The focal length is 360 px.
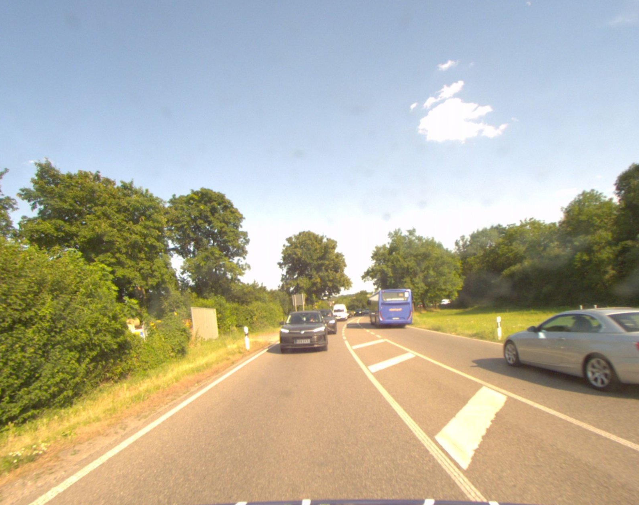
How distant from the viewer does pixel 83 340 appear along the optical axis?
23.9ft

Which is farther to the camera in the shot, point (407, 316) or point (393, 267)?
point (393, 267)

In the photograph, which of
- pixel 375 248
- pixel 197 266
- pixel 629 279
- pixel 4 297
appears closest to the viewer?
pixel 4 297

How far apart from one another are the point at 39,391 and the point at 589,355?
9.28 m

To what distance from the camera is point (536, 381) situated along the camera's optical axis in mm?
7424

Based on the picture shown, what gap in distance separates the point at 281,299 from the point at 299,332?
31.2 meters

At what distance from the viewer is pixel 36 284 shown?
6545mm

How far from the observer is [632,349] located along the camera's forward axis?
540cm

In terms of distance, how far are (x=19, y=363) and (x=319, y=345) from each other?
9793 mm

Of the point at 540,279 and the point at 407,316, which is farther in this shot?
the point at 540,279

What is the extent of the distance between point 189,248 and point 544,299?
5464 centimetres

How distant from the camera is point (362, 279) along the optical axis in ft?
219

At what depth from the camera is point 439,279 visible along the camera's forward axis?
215ft

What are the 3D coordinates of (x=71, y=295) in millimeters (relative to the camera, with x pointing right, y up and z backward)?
(-5500, -935, -7804)

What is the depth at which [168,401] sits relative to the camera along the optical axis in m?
6.70

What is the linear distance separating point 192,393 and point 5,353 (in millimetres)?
3434

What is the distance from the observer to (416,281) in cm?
6287

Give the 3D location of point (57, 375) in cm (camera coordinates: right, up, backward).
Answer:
(-470, -219, -607)

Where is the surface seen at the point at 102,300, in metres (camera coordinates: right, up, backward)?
(-4.94, -1.09, -8.03)

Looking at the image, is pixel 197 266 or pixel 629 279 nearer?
pixel 197 266

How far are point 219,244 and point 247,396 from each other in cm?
3785

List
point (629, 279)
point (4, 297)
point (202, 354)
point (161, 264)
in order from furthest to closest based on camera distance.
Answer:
point (629, 279)
point (161, 264)
point (202, 354)
point (4, 297)

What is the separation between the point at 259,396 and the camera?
702 centimetres
